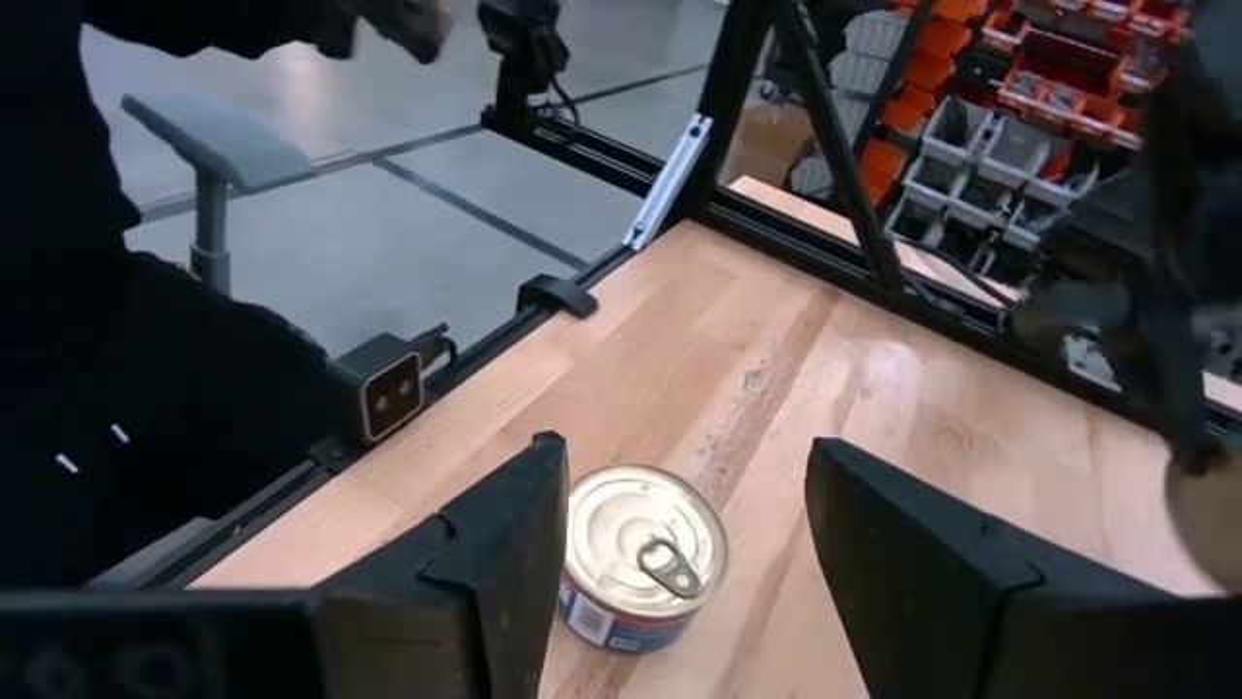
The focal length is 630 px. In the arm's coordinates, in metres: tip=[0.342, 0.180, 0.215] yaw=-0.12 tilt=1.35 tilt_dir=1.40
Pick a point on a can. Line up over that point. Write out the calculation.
Can: at (645, 546)
Going straight down, the gripper lands: below the image
Error right in the image ≈ 0.033 m
Error up in the image ≈ 0.113 m
Image right, in the arm's axes = (cos(yaw), sin(yaw)) = (cos(-0.12), sin(-0.12)) = (0.993, -0.120)
Image up, in the arm's axes = (-sin(yaw), cos(yaw)) = (0.120, 0.993)
Move = error right × image right + error up × image up = 0.033 × (0.993, -0.120) + 0.113 × (0.120, 0.993) = (0.046, 0.108) m
Target = tip + move = (0.342, 0.180) + (0.046, 0.108) = (0.388, 0.288) m
Length of the move = √(0.046² + 0.108²) = 0.117 m
Lined up to begin with (within 0.02 m)? 0.117 ≥ 0.02, so no
